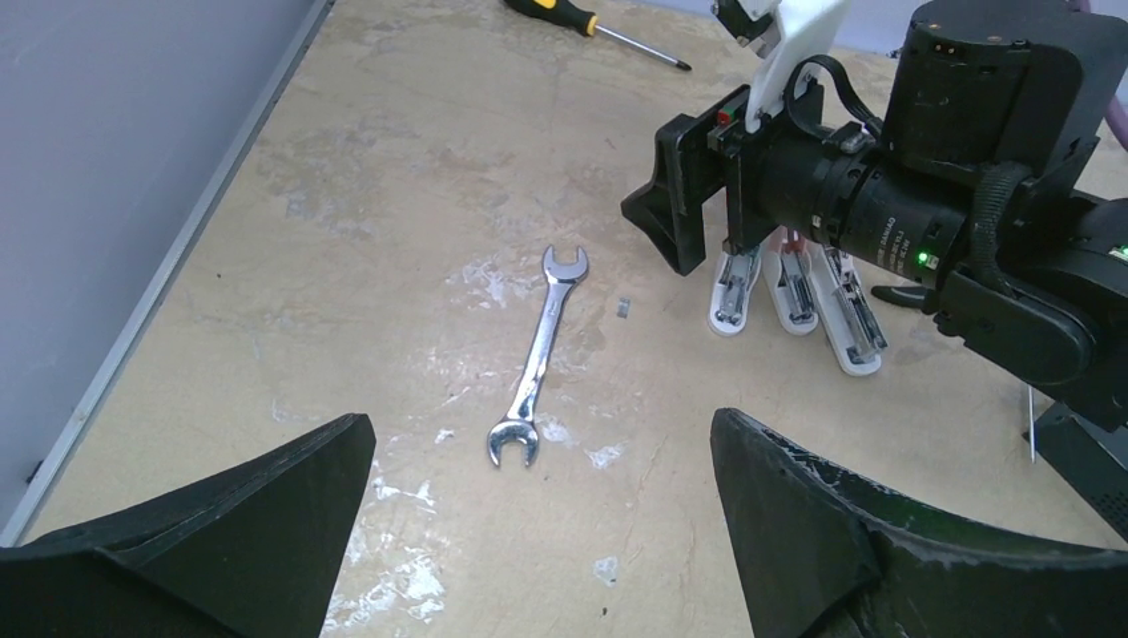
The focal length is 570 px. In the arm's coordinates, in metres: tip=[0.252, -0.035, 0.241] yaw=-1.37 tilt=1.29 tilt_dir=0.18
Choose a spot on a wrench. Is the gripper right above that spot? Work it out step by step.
Wrench: pixel (515, 428)
Going straight down, the gripper lands at: (526, 529)
Offset right in the picture ~ -0.010 m
Offset up in the picture ~ 0.062 m
Picture right, in the arm's axes = (cos(yaw), sin(yaw)) = (cos(-1.37), sin(-1.37)) = (0.199, -0.980)
Picture up, in the arm's axes = (-sin(yaw), cos(yaw)) = (0.980, 0.199)
Move = offset right * picture right + offset up * picture up = -0.010 * (0.199, -0.980) + 0.062 * (0.980, 0.199) = (0.059, 0.022) m
Target = tip + move = (0.252, -0.035) + (0.059, 0.022) = (0.311, -0.013) m
Distance to move = sqrt(0.059**2 + 0.022**2) = 0.063 m
Lined up (within 0.02 m)? 0.063 >= 0.02, so no
